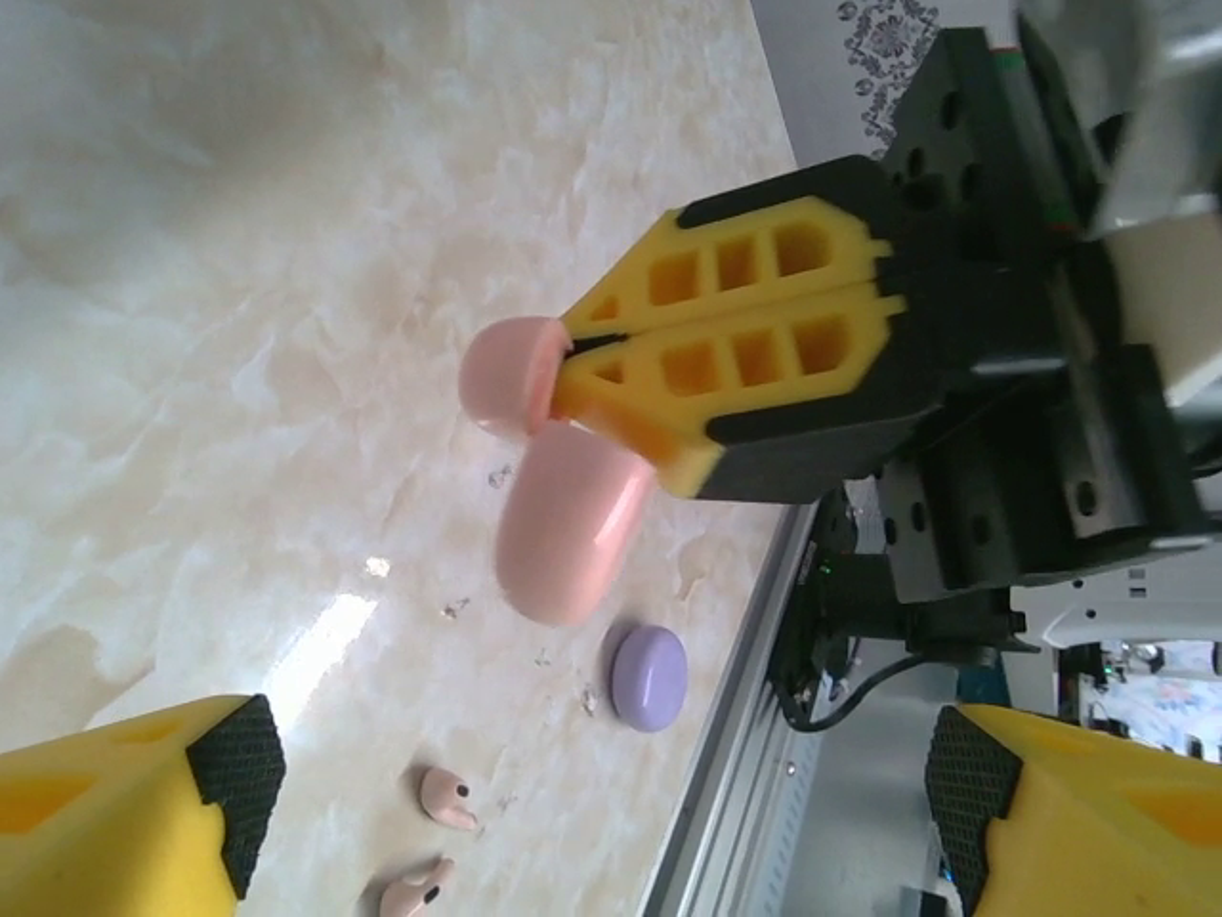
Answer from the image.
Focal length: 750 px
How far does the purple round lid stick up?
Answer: About 1.8 centimeters.
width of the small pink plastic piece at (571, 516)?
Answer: About 2.0 centimeters.
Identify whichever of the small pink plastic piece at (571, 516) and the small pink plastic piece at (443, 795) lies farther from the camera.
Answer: The small pink plastic piece at (443, 795).
